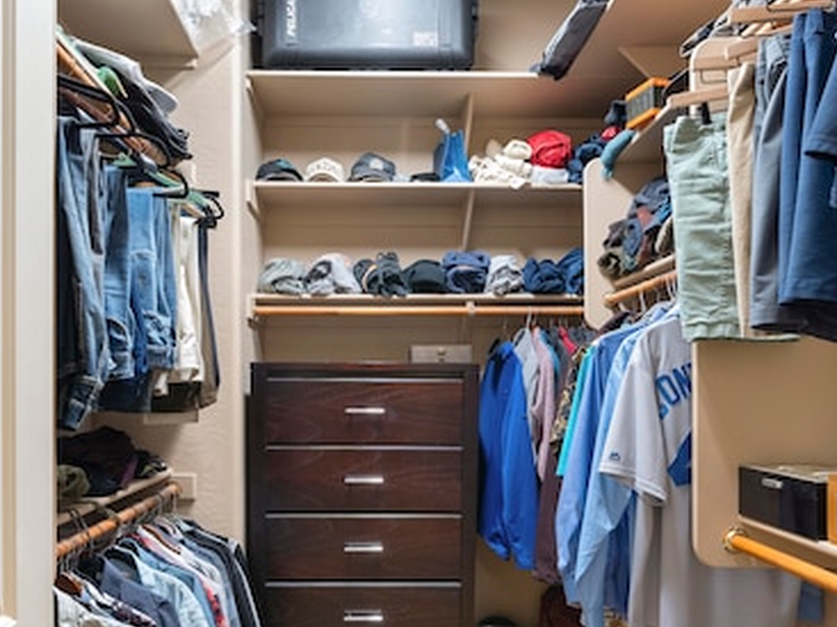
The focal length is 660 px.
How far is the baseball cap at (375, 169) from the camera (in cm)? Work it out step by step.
Edges: (350, 168), (396, 169)
Actual size: about 16.9 cm
Size in pixels = sqrt((396 - 350)^2 + (169 - 168)^2) = 46 px
Depth = focal length * actual size / size in pixels = 660 * 16.9 / 46 = 242.5 cm
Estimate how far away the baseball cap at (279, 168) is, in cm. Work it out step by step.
Edges: (255, 176), (303, 177)
Actual size: about 17.5 cm
Size in pixels = sqrt((303 - 255)^2 + (177 - 176)^2) = 48 px
Depth = focal length * actual size / size in pixels = 660 * 17.5 / 48 = 240.6 cm
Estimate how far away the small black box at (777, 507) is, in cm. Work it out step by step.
Edges: (737, 502), (827, 502)
Actual size: about 15.0 cm
Size in pixels = 827 - 737 = 90 px
Depth = focal length * actual size / size in pixels = 660 * 15.0 / 90 = 110.0 cm
